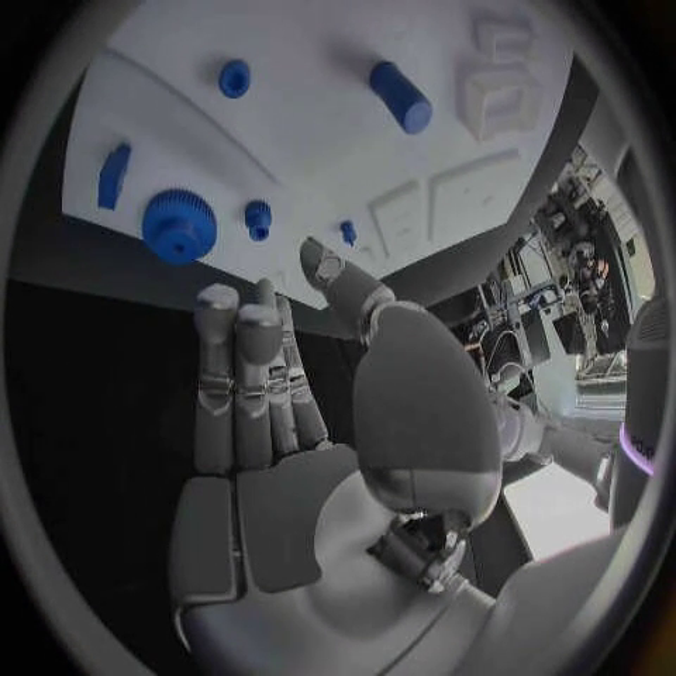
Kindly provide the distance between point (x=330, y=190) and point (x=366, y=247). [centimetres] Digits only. 10.0
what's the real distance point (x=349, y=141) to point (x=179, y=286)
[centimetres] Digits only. 21.2
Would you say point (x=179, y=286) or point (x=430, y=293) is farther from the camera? point (x=430, y=293)
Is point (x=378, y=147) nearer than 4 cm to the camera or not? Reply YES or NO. NO.
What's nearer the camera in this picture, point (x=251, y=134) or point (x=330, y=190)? point (x=251, y=134)
